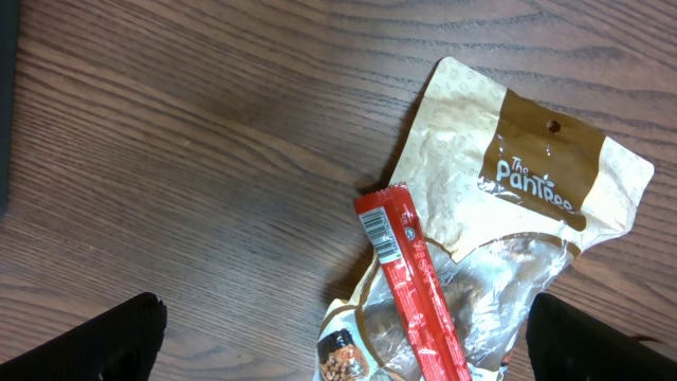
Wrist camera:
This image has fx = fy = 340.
How far away does point (376,57) sit from the point where this was shot in inches? Answer: 7.7 in.
Point (186,291) is how far from the camera in inches? Answer: 9.4 in.
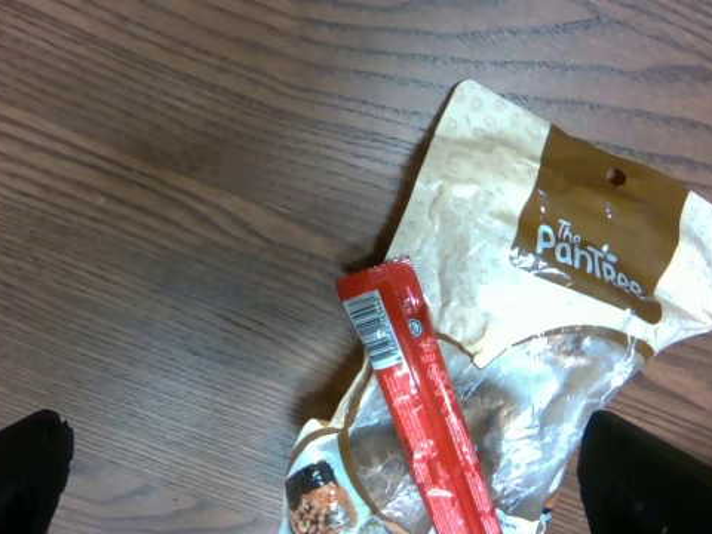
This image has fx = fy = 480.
How far away does point (591,43) sit from the point where this was shot in inches? Answer: 7.9 in.
Point (663,306) is how far from the camera in inches? Answer: 8.4 in.
